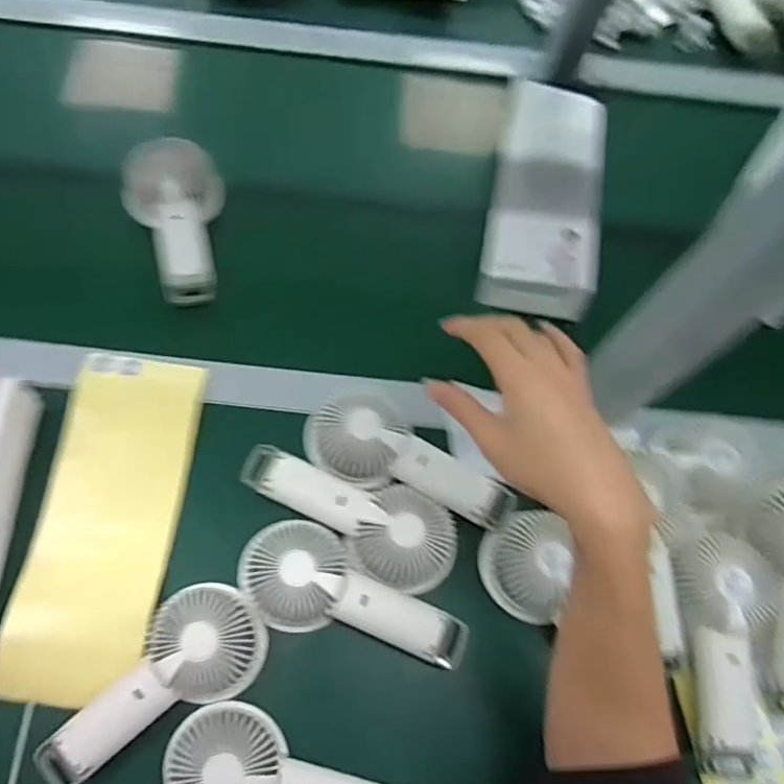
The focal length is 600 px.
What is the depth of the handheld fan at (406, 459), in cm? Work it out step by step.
Endpoints: (312, 416), (506, 512)
True size ~ 18.8 cm
Apparent size = sqrt((506 - 312)**2 + (512 - 416)**2) = 216 px
Depth = focal length * true size / apparent size = 600 * 18.8 / 216 = 52.2 cm
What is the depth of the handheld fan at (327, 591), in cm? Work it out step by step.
Endpoints: (237, 572), (466, 626)
True size ~ 18.9 cm
Apparent size = sqrt((466 - 237)**2 + (626 - 572)**2) = 235 px
Depth = focal length * true size / apparent size = 600 * 18.9 / 235 = 48.3 cm
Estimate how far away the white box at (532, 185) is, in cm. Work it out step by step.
Endpoints: (568, 89), (532, 316)
True size ~ 23.1 cm
Apparent size = sqrt((568 - 532)**2 + (316 - 89)**2) = 230 px
Depth = focal length * true size / apparent size = 600 * 23.1 / 230 = 60.3 cm
